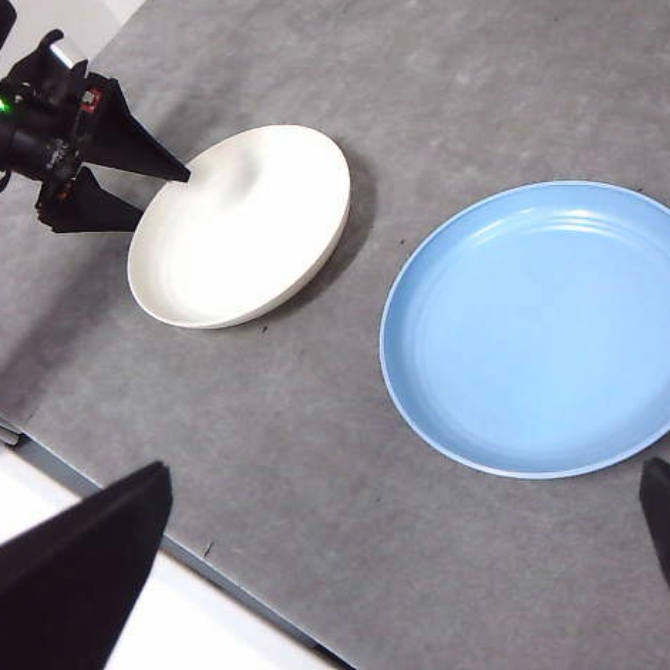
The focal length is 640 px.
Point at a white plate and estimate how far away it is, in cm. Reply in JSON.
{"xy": [238, 228], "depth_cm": 54.2}
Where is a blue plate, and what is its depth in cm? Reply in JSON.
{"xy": [555, 329], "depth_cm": 38.9}
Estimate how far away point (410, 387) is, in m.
0.393
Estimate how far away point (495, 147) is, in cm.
48.8
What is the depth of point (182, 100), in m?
0.675
